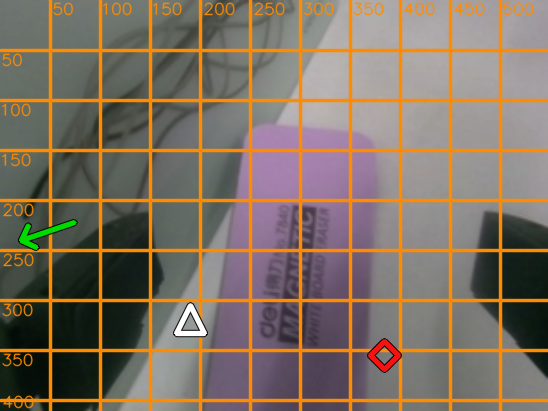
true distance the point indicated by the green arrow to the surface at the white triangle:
73mm
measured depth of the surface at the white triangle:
149mm
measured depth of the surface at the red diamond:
144mm
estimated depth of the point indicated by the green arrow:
93mm
